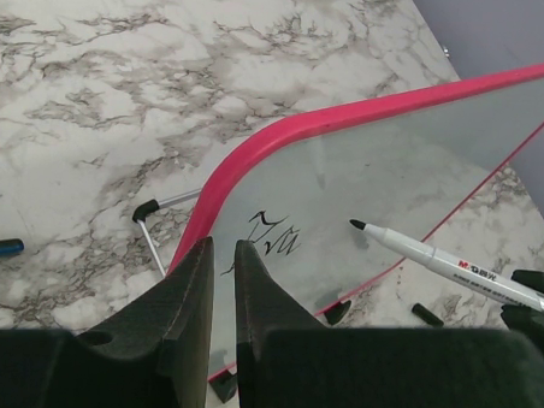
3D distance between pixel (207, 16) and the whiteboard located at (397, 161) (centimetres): 40.3
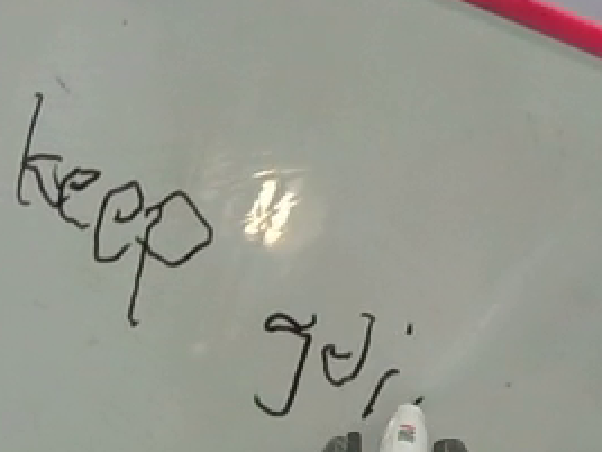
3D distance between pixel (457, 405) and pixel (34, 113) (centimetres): 12.8
